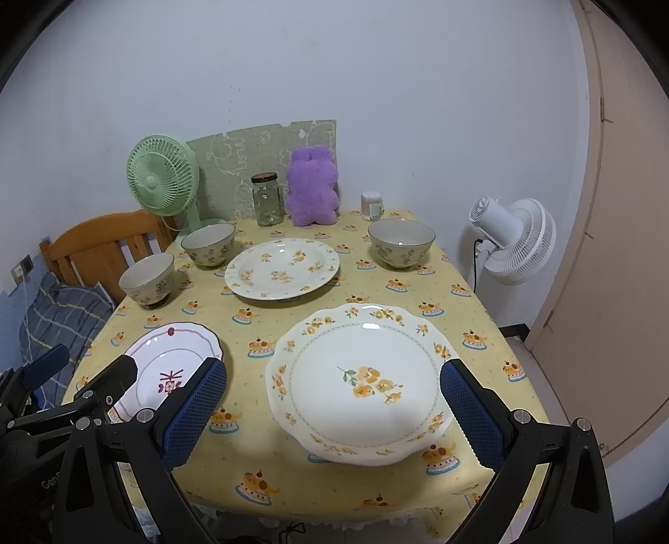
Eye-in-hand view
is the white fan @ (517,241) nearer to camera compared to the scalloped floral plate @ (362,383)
No
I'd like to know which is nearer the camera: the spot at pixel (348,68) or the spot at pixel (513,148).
Pretty sure it's the spot at pixel (348,68).
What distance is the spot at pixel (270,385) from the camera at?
23.9 cm.
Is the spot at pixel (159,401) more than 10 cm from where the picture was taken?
Yes
